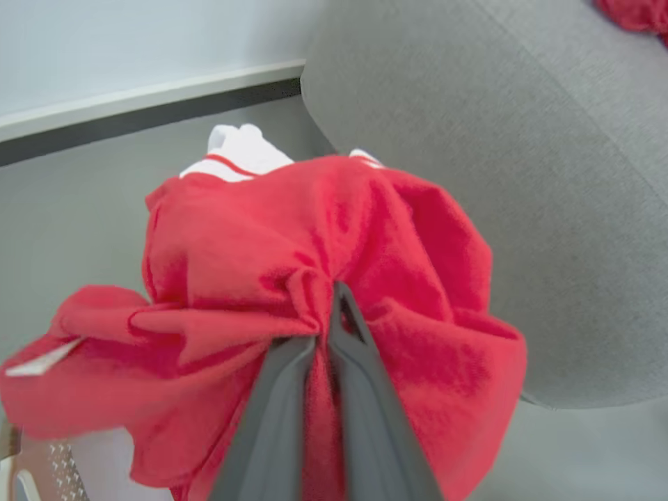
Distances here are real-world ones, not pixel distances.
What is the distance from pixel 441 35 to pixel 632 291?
0.875ft

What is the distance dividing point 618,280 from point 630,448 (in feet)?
1.538

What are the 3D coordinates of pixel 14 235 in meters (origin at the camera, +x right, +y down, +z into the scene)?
(-0.376, -0.017, 0.366)

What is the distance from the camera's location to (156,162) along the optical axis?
18.28 inches

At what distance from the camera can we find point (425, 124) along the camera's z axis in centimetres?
34.5

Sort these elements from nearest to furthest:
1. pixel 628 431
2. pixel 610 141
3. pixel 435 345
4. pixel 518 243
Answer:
1. pixel 435 345
2. pixel 610 141
3. pixel 518 243
4. pixel 628 431

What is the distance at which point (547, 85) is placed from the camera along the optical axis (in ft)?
0.904

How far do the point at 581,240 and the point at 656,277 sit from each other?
5.6 centimetres

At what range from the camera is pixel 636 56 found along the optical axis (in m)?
0.284

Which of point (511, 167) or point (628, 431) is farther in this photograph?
point (628, 431)

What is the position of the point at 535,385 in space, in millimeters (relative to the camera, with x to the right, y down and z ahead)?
(218, 147, 382)

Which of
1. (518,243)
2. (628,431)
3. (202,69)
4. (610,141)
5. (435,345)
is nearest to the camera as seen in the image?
(435,345)

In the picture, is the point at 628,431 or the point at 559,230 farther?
the point at 628,431

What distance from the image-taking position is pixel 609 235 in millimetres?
272

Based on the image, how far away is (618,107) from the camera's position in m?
0.266

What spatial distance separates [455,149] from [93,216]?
42.9cm

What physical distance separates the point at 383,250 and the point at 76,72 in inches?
18.18

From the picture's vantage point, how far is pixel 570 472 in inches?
19.74

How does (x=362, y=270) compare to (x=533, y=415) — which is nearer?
(x=362, y=270)

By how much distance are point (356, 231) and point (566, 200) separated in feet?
0.852

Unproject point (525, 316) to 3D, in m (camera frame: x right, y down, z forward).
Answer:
(0.187, 0.064, 0.345)

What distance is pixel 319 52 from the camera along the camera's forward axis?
417 mm

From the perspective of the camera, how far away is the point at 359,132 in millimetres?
419
